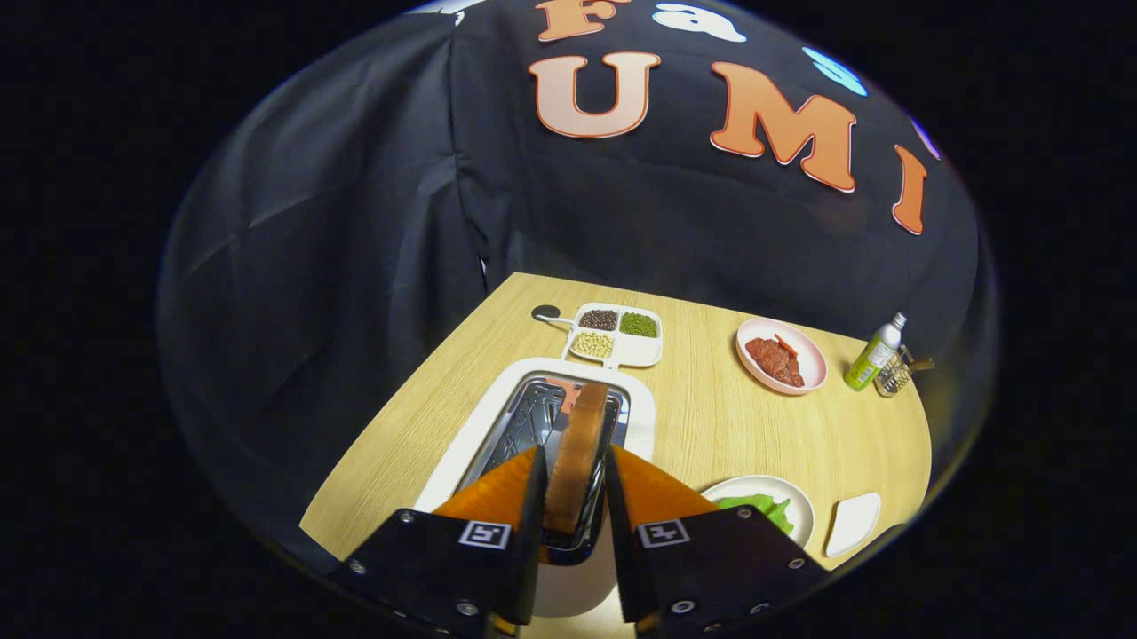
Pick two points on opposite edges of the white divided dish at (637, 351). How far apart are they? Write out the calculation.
Actual size ≈ 15.4 cm
Edge pixels: (570, 331), (663, 342)
Apparent size = sqrt((663 - 570)^2 + (342 - 331)^2) = 94 px
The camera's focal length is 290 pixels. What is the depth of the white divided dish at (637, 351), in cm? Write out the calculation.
Depth = focal length * actual size / apparent size = 290 * 15.4 / 94 = 47.5 cm
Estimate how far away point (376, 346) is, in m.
0.698
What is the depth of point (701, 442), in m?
0.323
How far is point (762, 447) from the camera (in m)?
0.306
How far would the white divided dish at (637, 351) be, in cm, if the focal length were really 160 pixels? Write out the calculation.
Depth = focal length * actual size / apparent size = 160 * 15.4 / 94 = 26.2 cm
